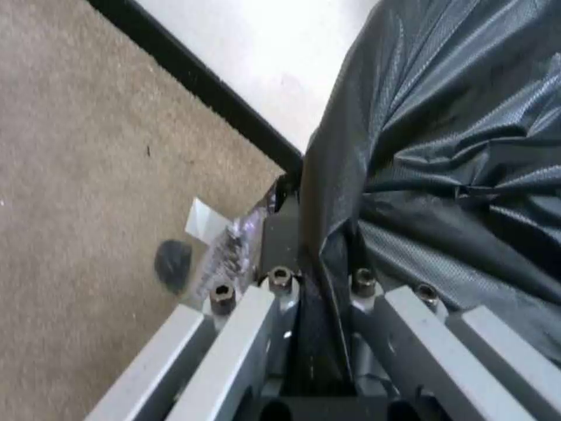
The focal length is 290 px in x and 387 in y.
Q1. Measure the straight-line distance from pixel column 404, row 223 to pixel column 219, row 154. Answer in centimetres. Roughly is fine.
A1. About 44 centimetres.

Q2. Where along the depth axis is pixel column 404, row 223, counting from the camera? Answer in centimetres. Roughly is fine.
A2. About 15 centimetres.

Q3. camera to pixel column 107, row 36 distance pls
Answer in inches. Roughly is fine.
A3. About 18 inches.

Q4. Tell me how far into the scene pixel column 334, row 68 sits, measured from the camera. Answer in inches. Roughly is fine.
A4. About 19 inches.

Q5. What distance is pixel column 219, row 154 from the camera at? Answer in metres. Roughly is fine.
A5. About 0.55 metres.

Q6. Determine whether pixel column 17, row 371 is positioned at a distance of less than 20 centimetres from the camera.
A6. No.

